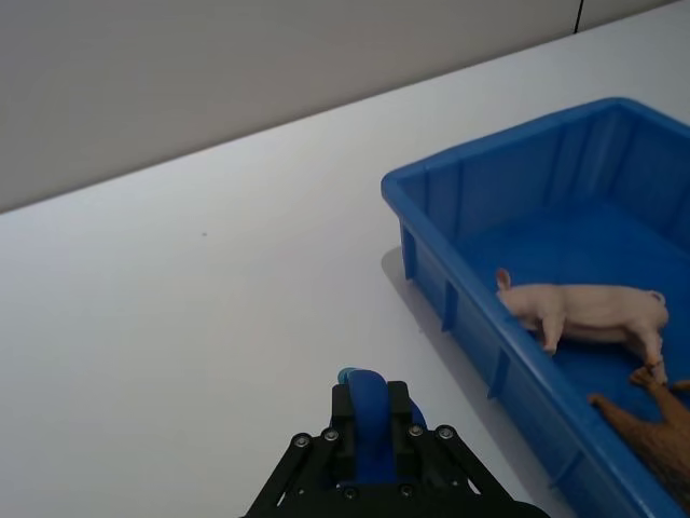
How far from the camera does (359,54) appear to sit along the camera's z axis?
0.44 meters

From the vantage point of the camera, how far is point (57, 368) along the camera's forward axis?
0.26 m

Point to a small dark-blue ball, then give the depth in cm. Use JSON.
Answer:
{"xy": [367, 392], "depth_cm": 16.5}

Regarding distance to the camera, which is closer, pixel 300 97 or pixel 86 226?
pixel 86 226

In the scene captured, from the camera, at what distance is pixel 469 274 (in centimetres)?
17.8

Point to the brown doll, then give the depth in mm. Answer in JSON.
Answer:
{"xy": [658, 426], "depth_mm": 168}

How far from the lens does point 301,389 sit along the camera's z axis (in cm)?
23.3

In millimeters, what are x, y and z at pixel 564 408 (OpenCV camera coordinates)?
(70, 50, 135)

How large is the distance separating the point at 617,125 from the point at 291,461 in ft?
0.91

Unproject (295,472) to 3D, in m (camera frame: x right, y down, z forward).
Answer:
(-0.017, 0.071, 0.137)

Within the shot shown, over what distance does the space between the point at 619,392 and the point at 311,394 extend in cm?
15.4

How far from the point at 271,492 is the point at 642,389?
0.599 feet

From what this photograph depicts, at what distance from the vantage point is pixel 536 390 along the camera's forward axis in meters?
0.14

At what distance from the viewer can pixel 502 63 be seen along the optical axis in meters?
0.49

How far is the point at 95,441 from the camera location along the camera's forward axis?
224 mm

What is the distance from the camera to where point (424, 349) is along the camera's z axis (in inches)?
9.47

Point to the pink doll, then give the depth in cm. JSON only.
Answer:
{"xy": [588, 308], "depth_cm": 20.7}

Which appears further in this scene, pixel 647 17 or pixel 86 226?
pixel 647 17

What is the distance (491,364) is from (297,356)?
0.11 metres

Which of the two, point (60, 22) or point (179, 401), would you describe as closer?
point (179, 401)
